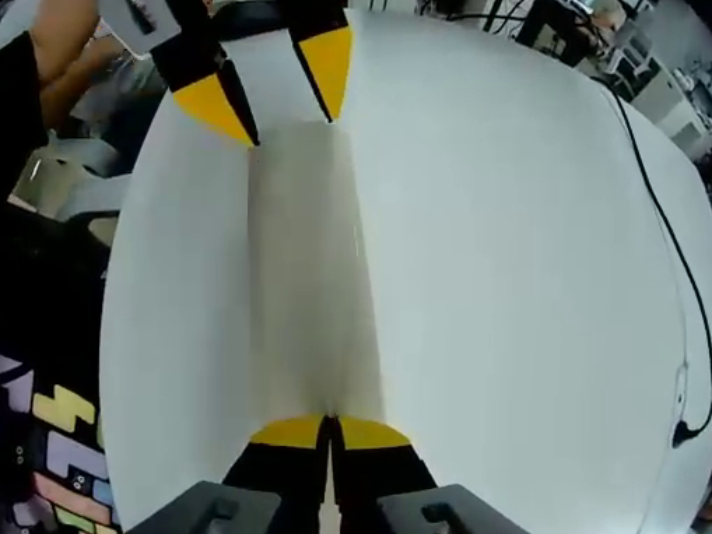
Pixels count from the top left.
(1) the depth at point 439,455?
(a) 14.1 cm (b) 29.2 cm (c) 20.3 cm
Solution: a
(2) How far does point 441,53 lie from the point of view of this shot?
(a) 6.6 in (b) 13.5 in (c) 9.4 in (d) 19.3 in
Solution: c
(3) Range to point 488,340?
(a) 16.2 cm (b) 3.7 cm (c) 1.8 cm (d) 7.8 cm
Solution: a
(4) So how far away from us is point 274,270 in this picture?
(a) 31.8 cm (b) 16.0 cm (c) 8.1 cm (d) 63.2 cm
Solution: b
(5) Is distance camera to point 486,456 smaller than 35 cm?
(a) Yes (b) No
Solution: a
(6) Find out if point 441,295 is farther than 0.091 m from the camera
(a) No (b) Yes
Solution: b
